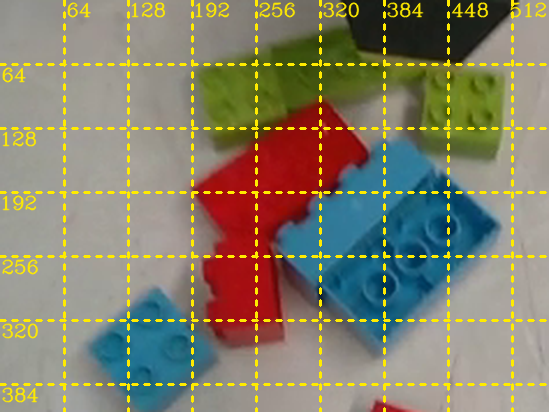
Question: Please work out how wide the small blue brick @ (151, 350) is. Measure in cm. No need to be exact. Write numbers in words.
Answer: Three centimetres.

